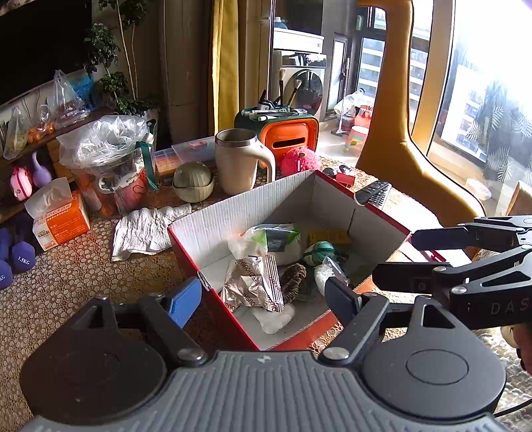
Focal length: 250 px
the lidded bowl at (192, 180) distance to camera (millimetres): 483
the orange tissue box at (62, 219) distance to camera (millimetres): 388
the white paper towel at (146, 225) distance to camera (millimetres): 467
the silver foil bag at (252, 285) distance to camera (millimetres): 306
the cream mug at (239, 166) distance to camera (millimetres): 504
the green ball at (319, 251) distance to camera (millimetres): 349
